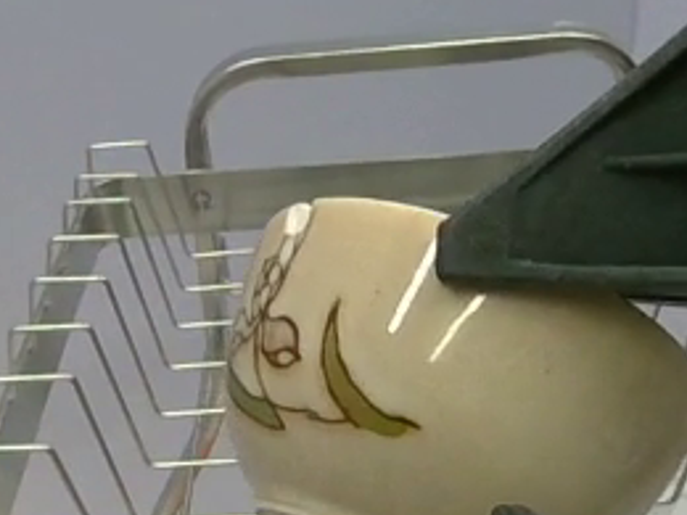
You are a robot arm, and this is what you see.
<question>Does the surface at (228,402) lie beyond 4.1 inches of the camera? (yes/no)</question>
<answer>Yes.</answer>
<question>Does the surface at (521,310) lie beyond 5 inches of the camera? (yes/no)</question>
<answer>Yes.</answer>
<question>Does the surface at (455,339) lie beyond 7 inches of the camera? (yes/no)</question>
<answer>Yes.</answer>
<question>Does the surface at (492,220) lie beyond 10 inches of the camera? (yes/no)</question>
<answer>No.</answer>
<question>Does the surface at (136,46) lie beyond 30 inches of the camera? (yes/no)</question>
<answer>No.</answer>
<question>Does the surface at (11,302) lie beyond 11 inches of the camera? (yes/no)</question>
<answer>Yes.</answer>
